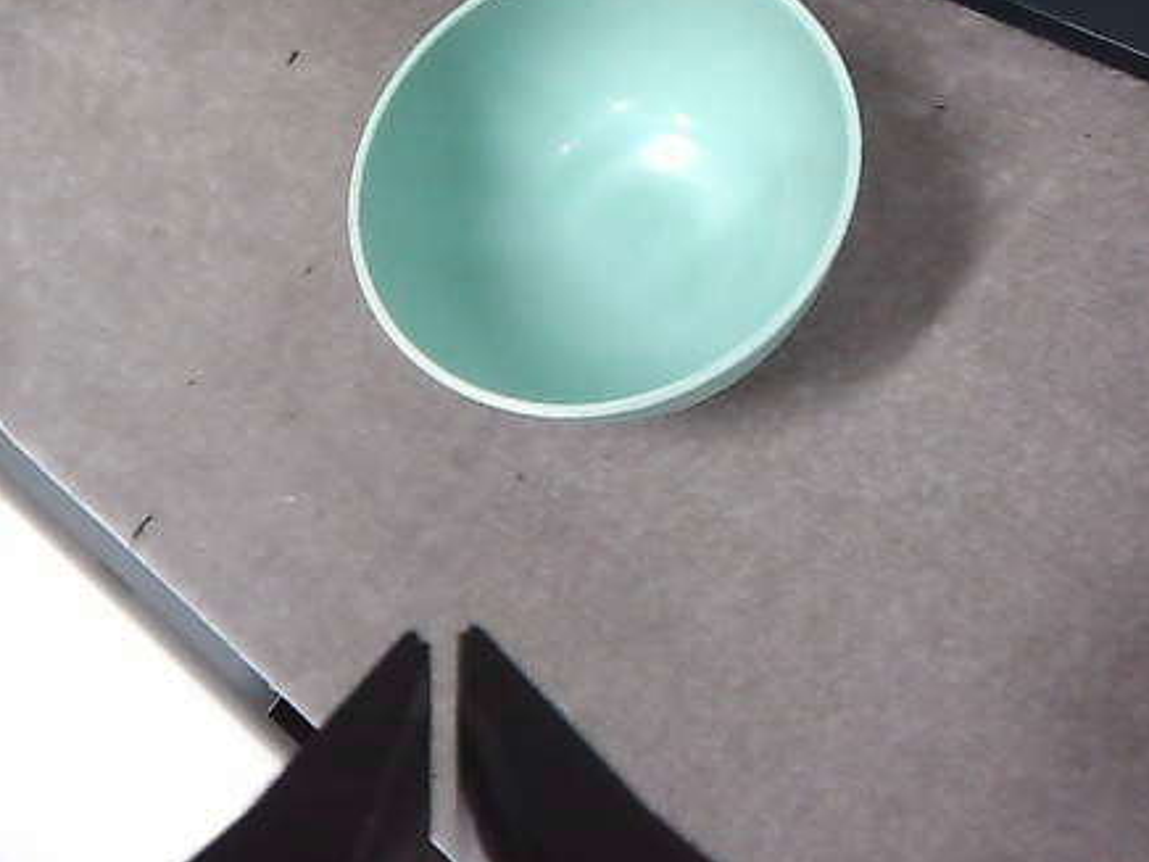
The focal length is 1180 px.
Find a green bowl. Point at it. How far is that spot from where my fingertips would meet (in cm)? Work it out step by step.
Where the fingertips would meet: at (446, 669), depth ≈ 12.3 cm
Green bowl: at (607, 180), depth ≈ 33.2 cm
Forward = object depth − fingertip depth = 33.2 − 12.3 = 20.9 cm
Right of the fingertips ≈ 4.7 cm
Down from the fingertips ≈ -8.7 cm
Total distance = √(forward² + right² + down²) = √(20.9² + 4.7² + (-8.7)²) = 23.1 cm
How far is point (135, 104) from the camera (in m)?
0.407
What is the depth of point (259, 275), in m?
0.368
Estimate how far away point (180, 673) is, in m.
0.337
